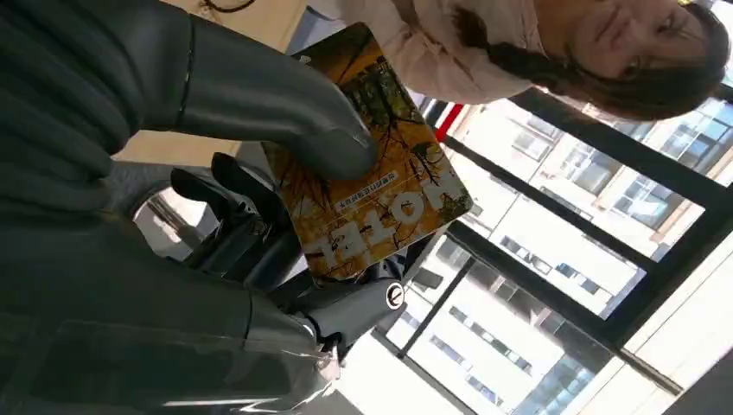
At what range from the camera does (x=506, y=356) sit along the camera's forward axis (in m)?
3.227

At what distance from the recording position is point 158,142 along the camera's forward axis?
484 millimetres

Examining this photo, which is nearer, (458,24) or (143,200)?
(458,24)

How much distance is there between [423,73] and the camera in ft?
2.740

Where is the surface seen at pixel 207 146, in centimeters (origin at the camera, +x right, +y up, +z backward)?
(-23.9, 9.6, -55.7)

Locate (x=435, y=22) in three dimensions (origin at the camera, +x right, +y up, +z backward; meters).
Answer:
(0.144, 0.399, -0.787)

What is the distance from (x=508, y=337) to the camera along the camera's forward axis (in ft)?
10.559

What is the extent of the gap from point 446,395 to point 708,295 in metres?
2.131

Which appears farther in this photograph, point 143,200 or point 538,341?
point 538,341

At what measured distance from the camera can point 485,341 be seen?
3.306m

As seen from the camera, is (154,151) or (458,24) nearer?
(154,151)

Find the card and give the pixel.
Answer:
(399, 154)

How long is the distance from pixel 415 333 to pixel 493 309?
78.4cm

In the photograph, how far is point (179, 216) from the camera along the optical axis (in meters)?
1.548

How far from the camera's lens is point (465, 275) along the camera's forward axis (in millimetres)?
3367

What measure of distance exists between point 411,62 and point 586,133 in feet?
5.062

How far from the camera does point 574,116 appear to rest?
78.22 inches

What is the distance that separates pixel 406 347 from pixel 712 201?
8.625ft
